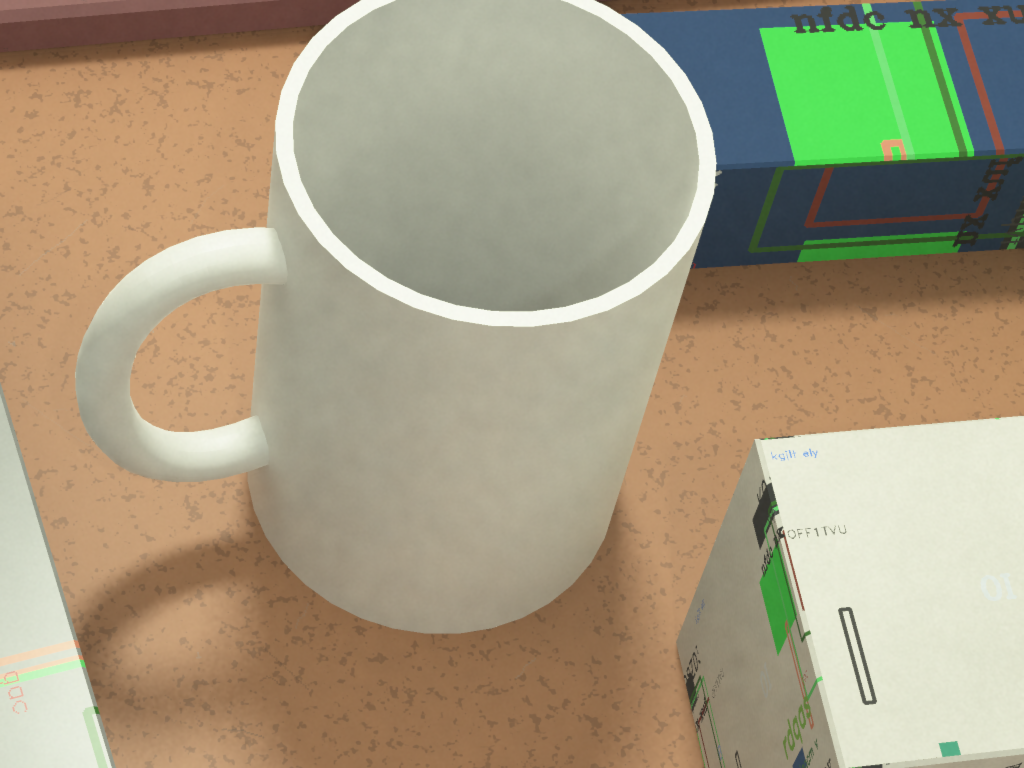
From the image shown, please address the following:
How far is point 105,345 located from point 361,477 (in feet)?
0.181

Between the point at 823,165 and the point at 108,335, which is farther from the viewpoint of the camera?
the point at 823,165

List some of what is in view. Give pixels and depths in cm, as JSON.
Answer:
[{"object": "mug", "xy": [403, 389], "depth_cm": 47.0}]

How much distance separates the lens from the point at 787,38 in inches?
23.20

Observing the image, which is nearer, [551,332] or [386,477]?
[551,332]

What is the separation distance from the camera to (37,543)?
1.640ft

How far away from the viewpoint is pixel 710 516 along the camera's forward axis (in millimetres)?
565

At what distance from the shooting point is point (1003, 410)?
0.590m

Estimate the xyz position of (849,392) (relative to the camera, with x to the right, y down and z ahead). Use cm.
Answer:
(7.4, 0.2, 58.7)

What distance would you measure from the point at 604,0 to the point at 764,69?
0.066 m

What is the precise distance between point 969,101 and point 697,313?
0.075 m

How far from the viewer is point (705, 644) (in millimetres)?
525

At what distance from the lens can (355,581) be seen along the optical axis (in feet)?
1.742

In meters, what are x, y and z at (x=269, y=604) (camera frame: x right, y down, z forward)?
(-0.049, 0.044, 0.541)

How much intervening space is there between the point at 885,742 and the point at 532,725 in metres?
0.102

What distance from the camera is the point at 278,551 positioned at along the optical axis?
54.6 centimetres

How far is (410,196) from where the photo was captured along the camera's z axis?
1.772 ft
